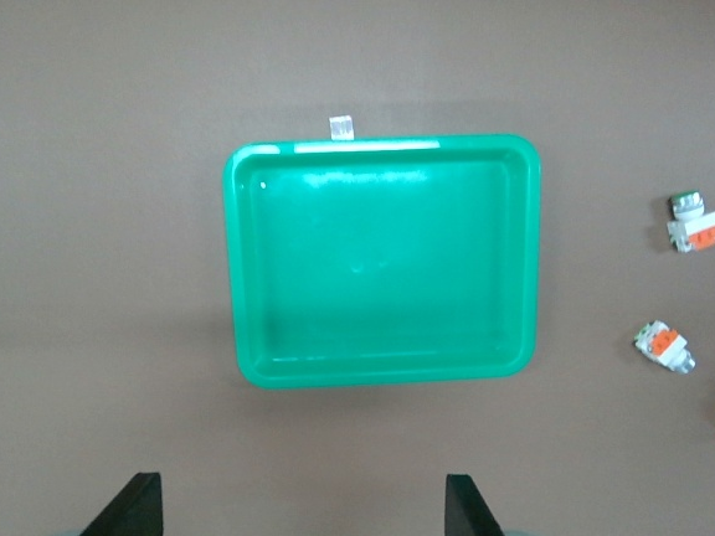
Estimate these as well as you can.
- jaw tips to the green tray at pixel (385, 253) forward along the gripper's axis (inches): 15.1
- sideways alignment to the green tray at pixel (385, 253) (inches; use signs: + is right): 2.6
